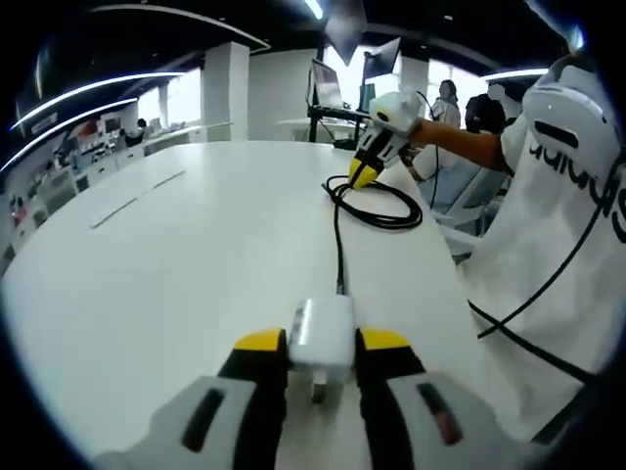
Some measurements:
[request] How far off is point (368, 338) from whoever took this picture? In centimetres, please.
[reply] about 9.5 cm
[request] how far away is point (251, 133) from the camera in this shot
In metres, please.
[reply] about 4.826 m
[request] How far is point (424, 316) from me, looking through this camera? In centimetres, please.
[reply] about 14.6 cm
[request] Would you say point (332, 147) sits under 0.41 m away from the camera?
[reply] no
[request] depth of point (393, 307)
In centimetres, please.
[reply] about 15.5 cm
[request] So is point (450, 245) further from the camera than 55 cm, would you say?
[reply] no
